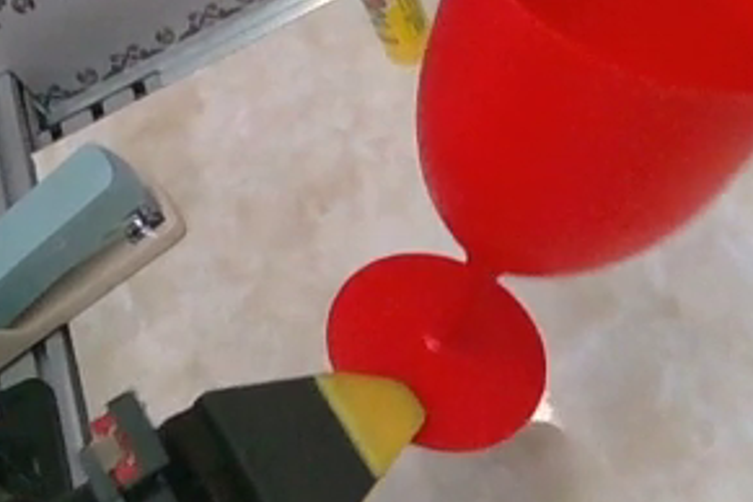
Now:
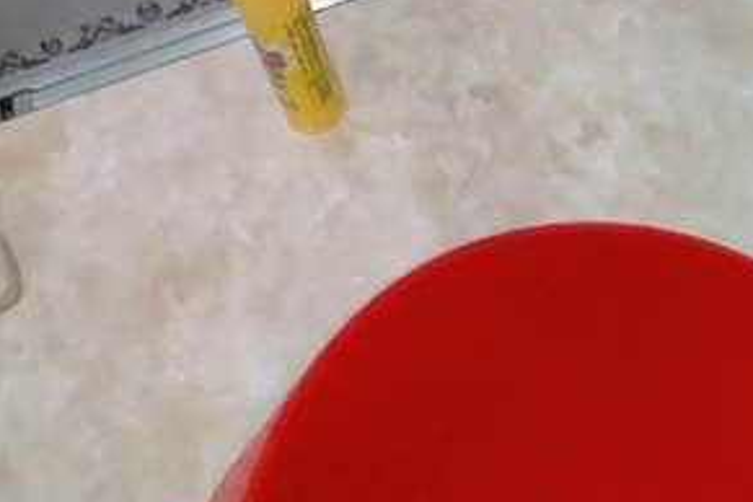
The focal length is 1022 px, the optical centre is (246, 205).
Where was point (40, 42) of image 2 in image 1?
[155, 34]
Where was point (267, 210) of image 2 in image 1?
[383, 130]
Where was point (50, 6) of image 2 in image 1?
[163, 0]
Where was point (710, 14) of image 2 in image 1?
out of view
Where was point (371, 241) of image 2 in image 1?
hidden
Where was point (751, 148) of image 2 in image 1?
out of view
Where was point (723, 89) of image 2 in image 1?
out of view
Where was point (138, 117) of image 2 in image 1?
[259, 75]
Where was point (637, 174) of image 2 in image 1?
hidden
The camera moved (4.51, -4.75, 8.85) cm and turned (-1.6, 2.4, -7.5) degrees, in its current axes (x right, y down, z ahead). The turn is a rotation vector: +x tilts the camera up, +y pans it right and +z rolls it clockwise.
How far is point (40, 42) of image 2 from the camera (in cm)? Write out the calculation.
Match in image 1: (155, 34)
Lens distortion: small
With the camera's turn undone = (155, 34) rotated by (1.6, -2.4, 7.5) degrees = (136, -10)
Shift in x = 136 - 40 = 96 px
Pixels from centre = 136 - 246 = -110 px
Depth = (focal length * move right - pixels from centre * move ahead) / shift = (1022 * 4.51 - (-110) * 8.85) / 96 = (4609.22 - (-973.5)) / 96 = 5582.72 / 96 = 58.2 cm
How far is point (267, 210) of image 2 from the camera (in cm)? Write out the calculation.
Match in image 1: (383, 130)
Lens distortion: small
With the camera's turn undone = (383, 130) rotated by (1.6, -2.4, 7.5) degrees = (350, 117)
Shift in y = 117 - 210 = -93 px
Pixels from centre = 117 - 205 = -88 px
Depth = (focal length * move down - pixels from centre * move ahead) / shift = (1022 * (-4.75) - (-88) * 8.85) / (-93) = (-4854.5 - (-778.8)) / (-93) = -4075.7 / (-93) = 43.8 cm
